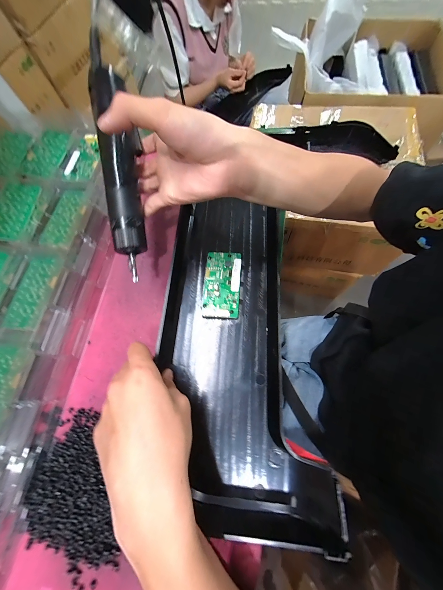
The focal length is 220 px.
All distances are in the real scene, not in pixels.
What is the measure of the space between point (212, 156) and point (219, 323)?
0.604ft

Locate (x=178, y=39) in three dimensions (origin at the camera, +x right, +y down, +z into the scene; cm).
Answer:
(-15.4, -91.7, 77.2)

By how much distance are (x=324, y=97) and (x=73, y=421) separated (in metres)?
1.14

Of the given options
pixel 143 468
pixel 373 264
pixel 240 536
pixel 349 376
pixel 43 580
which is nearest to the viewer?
pixel 143 468

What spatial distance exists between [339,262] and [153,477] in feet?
2.77

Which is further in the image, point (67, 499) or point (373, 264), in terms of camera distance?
point (373, 264)

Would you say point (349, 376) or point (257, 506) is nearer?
point (257, 506)

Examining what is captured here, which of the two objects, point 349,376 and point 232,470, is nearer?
point 232,470

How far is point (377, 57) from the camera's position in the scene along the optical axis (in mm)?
951

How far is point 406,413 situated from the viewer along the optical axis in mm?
240

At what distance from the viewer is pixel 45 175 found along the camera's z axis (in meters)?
0.34

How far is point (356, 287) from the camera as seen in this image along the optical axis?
2.981 feet

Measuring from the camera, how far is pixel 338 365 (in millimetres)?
360

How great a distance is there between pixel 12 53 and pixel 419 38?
167.9cm

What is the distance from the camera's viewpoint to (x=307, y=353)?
42.4 cm

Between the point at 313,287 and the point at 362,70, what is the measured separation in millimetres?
1000

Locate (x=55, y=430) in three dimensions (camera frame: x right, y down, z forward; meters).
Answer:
(-0.196, 0.160, 0.255)

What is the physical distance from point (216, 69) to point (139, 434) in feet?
4.24

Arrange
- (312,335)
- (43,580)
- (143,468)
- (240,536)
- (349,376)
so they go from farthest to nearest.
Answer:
(312,335) → (349,376) → (43,580) → (240,536) → (143,468)

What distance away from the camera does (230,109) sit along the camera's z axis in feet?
3.44

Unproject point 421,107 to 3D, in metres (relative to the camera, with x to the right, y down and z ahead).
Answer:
(0.706, -0.664, 0.763)

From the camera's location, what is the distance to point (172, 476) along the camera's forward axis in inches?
5.58

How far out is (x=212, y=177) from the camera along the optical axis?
194 mm
